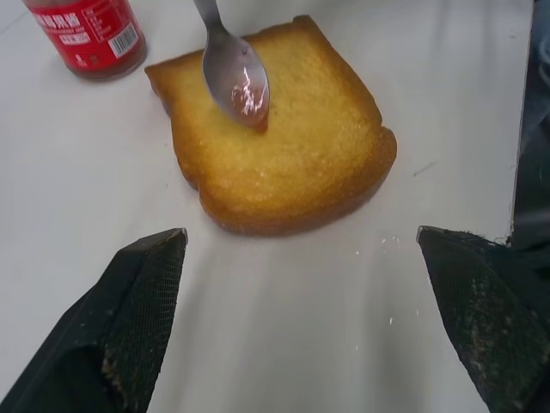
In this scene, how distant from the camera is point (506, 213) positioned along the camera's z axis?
158 mm

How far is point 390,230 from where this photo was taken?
6.22 inches

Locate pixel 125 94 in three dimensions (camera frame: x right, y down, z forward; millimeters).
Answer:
(-98, -78, 225)

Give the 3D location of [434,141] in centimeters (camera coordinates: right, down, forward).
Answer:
(8.7, -3.8, 18.3)

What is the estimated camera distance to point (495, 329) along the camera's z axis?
0.215 feet

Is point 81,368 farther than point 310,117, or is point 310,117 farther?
point 310,117

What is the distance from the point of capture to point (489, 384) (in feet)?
0.222

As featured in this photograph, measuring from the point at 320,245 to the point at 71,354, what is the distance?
0.381 feet

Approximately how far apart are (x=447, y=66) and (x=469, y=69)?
0.53 inches

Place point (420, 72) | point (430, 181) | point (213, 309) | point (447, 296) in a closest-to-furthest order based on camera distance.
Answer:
point (447, 296)
point (213, 309)
point (430, 181)
point (420, 72)

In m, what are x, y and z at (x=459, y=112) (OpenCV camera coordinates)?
(0.106, -0.057, 0.192)

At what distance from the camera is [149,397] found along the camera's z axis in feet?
0.243

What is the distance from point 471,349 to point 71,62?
26.7 centimetres

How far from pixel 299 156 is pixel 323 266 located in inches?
2.00

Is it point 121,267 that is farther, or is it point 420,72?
point 420,72

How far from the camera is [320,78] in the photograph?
181mm

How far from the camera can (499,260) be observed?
68 mm

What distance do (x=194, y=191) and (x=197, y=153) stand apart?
1.04 inches

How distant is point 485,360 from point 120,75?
0.256m

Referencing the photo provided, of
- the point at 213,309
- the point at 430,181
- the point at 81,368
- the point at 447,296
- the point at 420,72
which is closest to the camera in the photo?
the point at 81,368

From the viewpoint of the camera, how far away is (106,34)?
0.697ft

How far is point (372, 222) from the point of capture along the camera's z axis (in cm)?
16.0

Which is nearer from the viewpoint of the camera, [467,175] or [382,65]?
[467,175]
